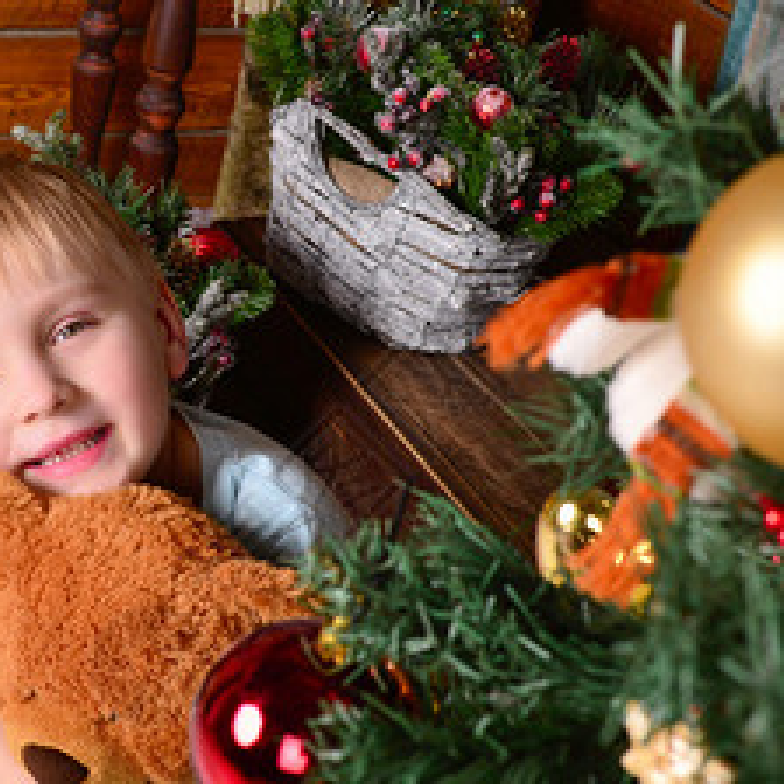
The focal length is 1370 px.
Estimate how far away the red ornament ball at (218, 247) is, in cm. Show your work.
Endpoints: (190, 247), (239, 247)
True span: about 5.3 cm
Span in pixels = 239 - 190 = 49 px
Distance from the camera = focal length * true span / span in pixels = 1370 * 5.3 / 49 = 148.2 cm
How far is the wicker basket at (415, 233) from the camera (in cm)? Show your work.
Endpoints: (271, 117), (533, 281)
True span: about 32.3 cm
Span in pixels = sqrt((533 - 271)^2 + (281 - 117)^2) = 309 px
Distance from the camera = focal length * true span / span in pixels = 1370 * 32.3 / 309 = 143.2 cm
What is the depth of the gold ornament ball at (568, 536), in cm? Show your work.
Endpoints: (607, 491), (540, 574)
True span: about 6.2 cm
Span in pixels = sqrt((607 - 540)^2 + (574 - 491)^2) = 107 px
Distance from the camera = focal length * true span / span in pixels = 1370 * 6.2 / 107 = 79.4 cm
